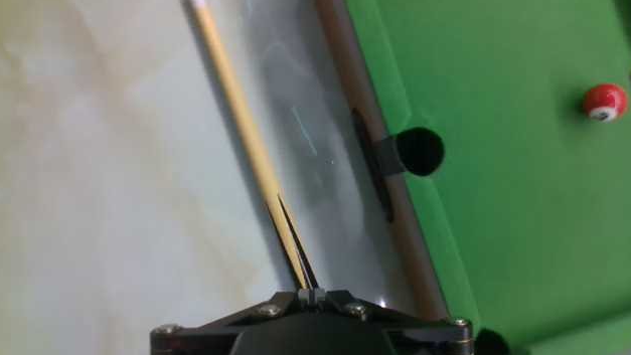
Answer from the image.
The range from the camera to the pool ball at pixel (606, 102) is 29.1 cm.
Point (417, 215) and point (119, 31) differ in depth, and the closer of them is point (417, 215).
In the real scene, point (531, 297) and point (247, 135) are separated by 23.4 cm, point to point.
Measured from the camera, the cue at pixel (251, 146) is 35.1 cm away.
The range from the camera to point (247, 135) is 35.1 cm.
